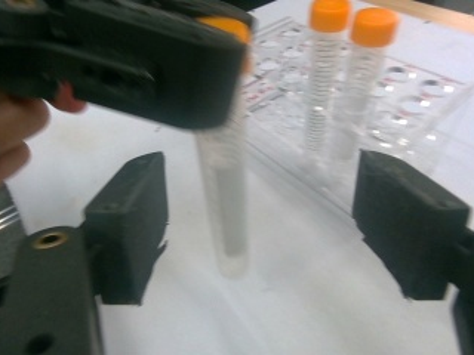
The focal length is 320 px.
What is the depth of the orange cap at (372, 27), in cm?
14.1
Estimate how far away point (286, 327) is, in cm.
17.5
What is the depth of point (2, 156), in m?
0.14
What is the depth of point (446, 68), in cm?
33.2
